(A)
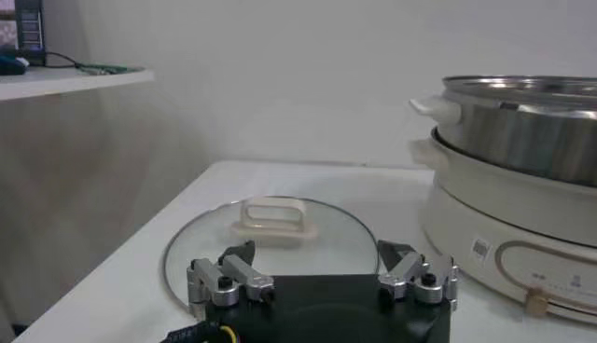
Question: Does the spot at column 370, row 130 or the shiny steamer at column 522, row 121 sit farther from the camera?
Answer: The spot at column 370, row 130 lies farther out.

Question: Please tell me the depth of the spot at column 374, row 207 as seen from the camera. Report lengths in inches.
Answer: Looks like 20.9 in.

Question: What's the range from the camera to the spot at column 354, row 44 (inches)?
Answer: Around 24.9 in.

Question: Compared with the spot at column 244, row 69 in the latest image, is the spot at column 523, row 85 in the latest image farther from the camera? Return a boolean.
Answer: false

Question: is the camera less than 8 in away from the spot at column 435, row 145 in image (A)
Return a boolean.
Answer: false

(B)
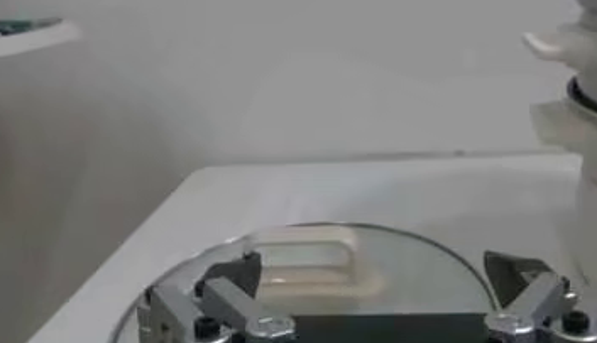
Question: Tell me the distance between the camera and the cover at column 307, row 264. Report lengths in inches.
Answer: About 16.3 in.

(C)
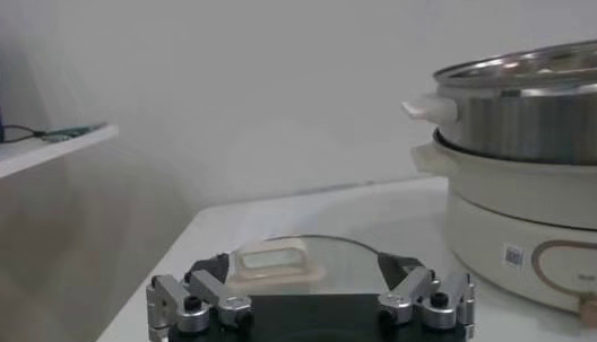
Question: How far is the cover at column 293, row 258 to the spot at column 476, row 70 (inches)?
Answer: About 13.1 in, straight-line.

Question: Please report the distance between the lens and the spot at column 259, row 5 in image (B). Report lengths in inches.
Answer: 27.5 in, roughly.

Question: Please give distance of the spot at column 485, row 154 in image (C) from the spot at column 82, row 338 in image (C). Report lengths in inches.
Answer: They're about 40.6 in apart.

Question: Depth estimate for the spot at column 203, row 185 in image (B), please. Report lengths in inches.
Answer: The depth is 28.3 in.

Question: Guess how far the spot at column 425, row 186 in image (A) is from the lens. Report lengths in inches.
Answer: Roughly 24.3 in.

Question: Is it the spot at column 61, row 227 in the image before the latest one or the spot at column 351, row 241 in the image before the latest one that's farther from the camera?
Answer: That would be the spot at column 61, row 227 in the image before the latest one.

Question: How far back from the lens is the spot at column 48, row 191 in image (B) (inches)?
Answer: Looks like 33.5 in.

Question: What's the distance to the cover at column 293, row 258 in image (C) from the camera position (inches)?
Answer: Depth: 16.9 in.

